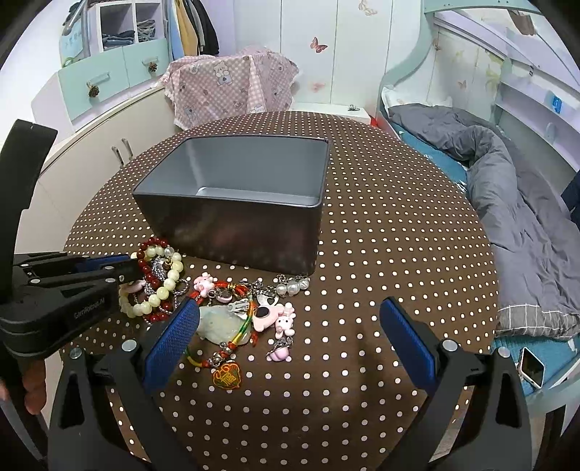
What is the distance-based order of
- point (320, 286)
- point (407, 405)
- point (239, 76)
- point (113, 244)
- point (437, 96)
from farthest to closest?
1. point (437, 96)
2. point (239, 76)
3. point (113, 244)
4. point (320, 286)
5. point (407, 405)

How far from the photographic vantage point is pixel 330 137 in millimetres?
334

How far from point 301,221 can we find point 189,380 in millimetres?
127

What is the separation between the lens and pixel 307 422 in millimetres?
98

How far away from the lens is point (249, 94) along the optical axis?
876 millimetres

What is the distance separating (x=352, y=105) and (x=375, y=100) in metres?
0.205

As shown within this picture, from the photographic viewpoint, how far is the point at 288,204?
119mm

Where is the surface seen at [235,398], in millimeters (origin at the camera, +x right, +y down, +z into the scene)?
(-33, 99, 108)

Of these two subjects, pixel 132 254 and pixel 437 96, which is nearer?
pixel 132 254

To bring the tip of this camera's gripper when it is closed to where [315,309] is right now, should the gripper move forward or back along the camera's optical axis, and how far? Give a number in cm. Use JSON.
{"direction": "forward", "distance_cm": 2.0}

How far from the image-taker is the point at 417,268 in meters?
0.168

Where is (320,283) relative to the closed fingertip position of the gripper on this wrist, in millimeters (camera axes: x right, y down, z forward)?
(22, -2, 35)

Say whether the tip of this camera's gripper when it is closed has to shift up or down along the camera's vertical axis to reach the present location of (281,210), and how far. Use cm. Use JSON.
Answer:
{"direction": "up", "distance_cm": 5.1}

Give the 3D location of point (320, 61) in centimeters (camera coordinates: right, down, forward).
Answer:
(22.9, -128.7, 126.6)

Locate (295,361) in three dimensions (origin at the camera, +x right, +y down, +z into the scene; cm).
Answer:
(0.4, 7.9, 12.6)

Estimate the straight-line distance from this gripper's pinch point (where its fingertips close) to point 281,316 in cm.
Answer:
2.1

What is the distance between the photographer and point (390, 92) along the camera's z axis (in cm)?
127.1

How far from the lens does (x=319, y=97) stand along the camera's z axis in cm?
148.7

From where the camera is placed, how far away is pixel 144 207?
0.145 metres

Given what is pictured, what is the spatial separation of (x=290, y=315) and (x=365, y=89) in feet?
5.912

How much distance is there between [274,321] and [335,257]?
2.92 inches

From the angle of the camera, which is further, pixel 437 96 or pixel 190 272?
pixel 437 96

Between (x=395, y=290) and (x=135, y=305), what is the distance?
0.657 feet

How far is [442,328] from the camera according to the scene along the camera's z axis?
0.131 m

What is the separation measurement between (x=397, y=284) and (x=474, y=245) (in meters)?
0.121

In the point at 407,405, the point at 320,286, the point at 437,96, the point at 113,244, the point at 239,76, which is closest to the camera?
the point at 407,405
